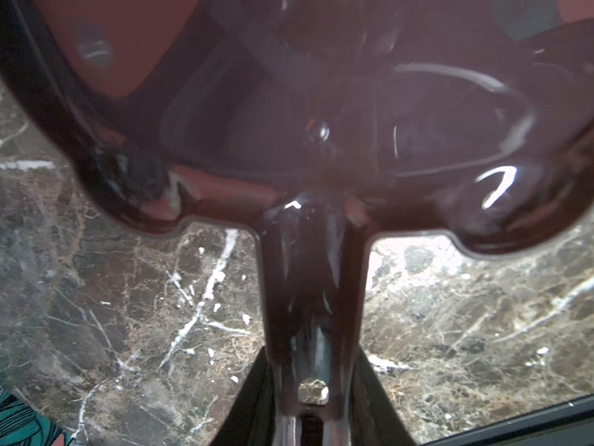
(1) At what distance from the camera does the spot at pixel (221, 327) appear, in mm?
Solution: Around 196 mm.
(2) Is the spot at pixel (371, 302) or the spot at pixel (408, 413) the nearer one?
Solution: The spot at pixel (371, 302), I think.
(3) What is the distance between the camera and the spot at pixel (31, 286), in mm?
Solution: I'd say 238 mm.
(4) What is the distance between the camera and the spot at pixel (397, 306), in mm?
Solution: The camera is 148 mm from the spot at pixel (397, 306).
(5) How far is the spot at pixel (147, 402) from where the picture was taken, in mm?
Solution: I'd estimate 276 mm.
